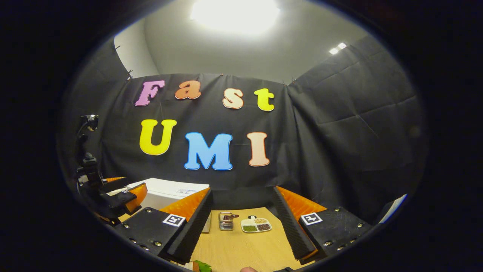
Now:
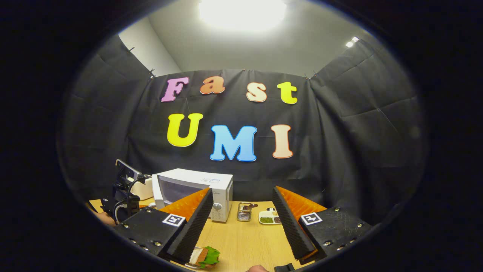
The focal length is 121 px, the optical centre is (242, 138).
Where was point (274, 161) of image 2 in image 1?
[250, 170]
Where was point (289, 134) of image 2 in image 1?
[266, 142]
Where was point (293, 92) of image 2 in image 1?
[270, 99]
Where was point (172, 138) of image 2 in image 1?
[145, 145]
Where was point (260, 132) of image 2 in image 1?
[236, 139]
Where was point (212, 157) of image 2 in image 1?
[186, 166]
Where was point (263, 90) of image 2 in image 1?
[240, 96]
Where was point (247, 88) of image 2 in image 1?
[224, 94]
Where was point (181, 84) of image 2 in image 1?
[156, 87]
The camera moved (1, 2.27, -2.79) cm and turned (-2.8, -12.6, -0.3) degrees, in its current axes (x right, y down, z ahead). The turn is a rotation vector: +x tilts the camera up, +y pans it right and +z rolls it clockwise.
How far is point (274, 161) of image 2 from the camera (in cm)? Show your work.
Match in image 1: (250, 170)
Lens distortion: too large to triangulate
Estimated depth ≈ 87.3 cm
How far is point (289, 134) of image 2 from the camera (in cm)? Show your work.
Match in image 1: (266, 142)
Lens distortion: small
With the camera's turn undone = (266, 142) rotated by (2.8, 12.6, 0.3) degrees = (295, 136)
Shift in x = 295 − 289 = 6 px, too small to triangulate
Estimated depth ≈ 91.6 cm
